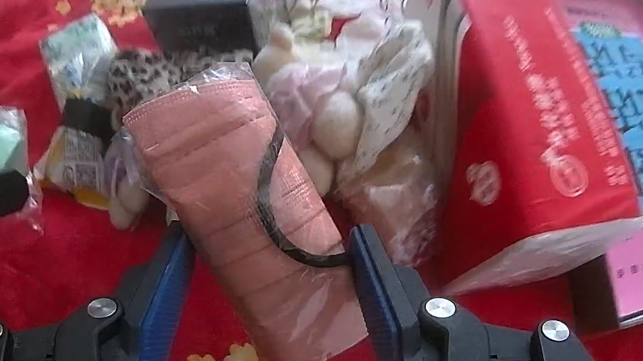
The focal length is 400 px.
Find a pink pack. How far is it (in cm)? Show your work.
Position in the image: (245, 203)
Edges: (199, 252), (315, 188)
Span in pixels = sqrt((315 - 199)^2 + (252 - 188)^2) = 132 px
Actual span ≈ 3.8 cm
Depth = focal length * actual span / span in pixels = 400 * 3.8 / 132 = 11.5 cm
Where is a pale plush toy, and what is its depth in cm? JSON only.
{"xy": [323, 107], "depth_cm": 17.3}
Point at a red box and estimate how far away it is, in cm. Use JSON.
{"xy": [529, 126], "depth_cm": 12.8}
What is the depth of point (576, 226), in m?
0.105
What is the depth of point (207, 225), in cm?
10.8
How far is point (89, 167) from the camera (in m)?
0.230
